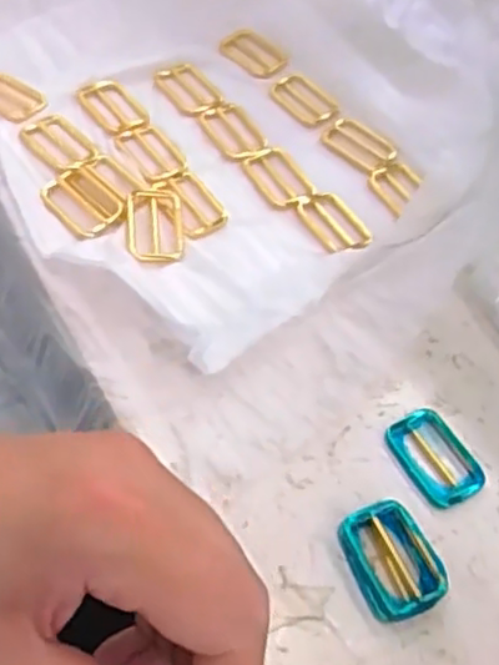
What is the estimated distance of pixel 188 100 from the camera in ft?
1.62

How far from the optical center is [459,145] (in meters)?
0.47

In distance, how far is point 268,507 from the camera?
1.170 ft

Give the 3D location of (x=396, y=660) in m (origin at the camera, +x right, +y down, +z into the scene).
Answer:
(0.057, 0.129, 0.330)

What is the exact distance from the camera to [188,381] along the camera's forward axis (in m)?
0.38

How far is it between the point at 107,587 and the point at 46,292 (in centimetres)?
21.8

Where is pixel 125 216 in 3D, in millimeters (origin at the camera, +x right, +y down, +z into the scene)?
(-68, -63, 424)

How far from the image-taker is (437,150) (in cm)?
46.9

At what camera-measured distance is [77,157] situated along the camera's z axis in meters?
0.45

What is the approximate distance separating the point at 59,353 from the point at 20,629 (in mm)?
195

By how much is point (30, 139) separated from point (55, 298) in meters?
0.11

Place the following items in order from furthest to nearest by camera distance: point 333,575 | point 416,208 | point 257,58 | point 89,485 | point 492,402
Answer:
point 257,58
point 416,208
point 492,402
point 333,575
point 89,485

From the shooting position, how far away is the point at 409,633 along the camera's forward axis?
337 millimetres

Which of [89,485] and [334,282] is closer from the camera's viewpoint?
[89,485]

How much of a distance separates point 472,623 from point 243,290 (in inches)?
7.06

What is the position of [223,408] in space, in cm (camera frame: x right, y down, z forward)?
(-1.2, 3.5, 37.7)

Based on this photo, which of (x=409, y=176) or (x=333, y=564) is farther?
(x=409, y=176)

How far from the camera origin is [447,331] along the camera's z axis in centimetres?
42.1

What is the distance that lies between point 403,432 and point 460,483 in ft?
0.11

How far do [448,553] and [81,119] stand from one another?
0.31 m

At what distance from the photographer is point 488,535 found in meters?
0.37

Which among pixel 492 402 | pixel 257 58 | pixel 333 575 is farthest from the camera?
pixel 257 58

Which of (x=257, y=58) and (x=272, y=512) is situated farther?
(x=257, y=58)
